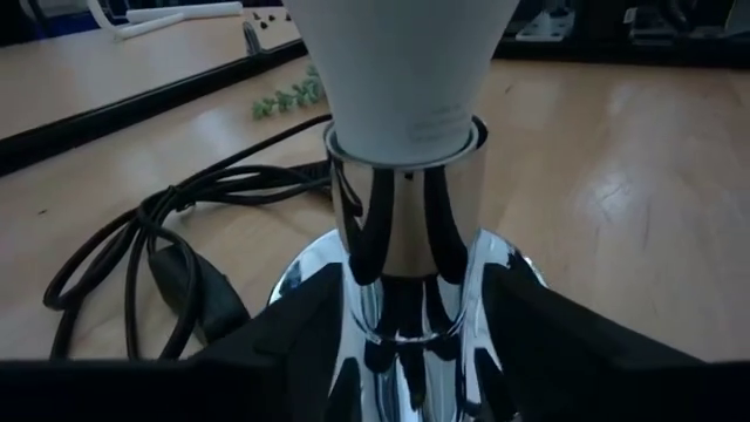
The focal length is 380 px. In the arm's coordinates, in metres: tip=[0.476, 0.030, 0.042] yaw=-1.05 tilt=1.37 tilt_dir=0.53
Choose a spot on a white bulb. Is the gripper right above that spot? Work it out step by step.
White bulb: pixel (402, 50)
Where the gripper would land: (410, 375)
Offset right in the image ≈ -0.003 m
Offset up in the image ≈ -0.014 m (measured parallel to the ground, though from here the point appears above the landing spot)
Image right, in the arm's axes = (cos(yaw), sin(yaw)) = (cos(-1.05), sin(-1.05)) = (0.498, -0.867)
Image up, in the arm's axes = (-sin(yaw), cos(yaw)) = (0.867, 0.498)
Move = offset right * image right + offset up * image up = -0.003 * (0.498, -0.867) + (-0.014) * (0.867, 0.498) = (-0.014, -0.004) m
Target = tip + move = (0.476, 0.030) + (-0.014, -0.004) = (0.462, 0.026) m
Distance to move = sqrt((-0.014)^2 + (-0.004)^2) = 0.015 m
Lined up (within 0.02 m)? 0.015 < 0.02, so yes
